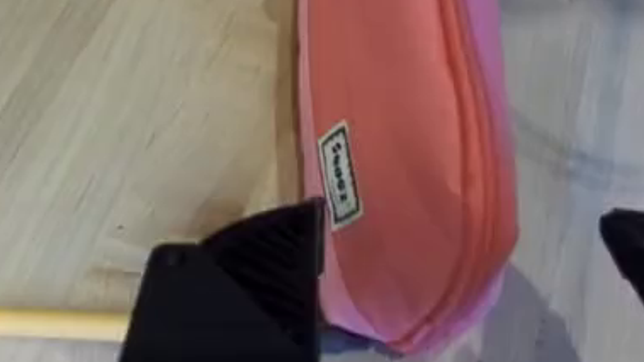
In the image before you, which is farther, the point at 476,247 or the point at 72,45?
the point at 72,45

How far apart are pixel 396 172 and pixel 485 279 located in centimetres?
4.4

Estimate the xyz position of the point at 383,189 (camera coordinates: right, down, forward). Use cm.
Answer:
(2.1, 0.3, 20.9)

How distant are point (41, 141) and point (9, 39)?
0.164 feet

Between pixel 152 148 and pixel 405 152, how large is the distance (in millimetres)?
113

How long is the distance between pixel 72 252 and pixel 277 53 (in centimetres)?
12.7

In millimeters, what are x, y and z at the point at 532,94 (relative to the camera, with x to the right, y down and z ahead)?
(108, -44, 316)

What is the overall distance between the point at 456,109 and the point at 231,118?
11.2 centimetres

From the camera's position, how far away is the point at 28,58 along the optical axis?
26.1 cm

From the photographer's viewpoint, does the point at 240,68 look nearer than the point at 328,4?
No

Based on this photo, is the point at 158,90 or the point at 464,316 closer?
the point at 464,316

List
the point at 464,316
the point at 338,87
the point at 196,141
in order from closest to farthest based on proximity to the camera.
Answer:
the point at 464,316 < the point at 338,87 < the point at 196,141

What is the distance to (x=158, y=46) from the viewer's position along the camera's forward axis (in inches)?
10.91

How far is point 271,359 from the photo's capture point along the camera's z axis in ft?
0.372

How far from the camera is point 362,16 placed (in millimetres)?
229

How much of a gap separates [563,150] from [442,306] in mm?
145

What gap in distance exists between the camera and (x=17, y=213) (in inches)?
9.30

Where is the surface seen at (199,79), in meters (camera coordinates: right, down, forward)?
(-0.054, -0.045, 0.276)

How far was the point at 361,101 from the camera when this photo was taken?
8.98 inches

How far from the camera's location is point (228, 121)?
0.889ft

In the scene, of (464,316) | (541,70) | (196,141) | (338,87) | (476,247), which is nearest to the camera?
(476,247)

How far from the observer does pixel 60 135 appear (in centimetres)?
25.2

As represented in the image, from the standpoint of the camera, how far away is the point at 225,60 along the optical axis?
283 millimetres
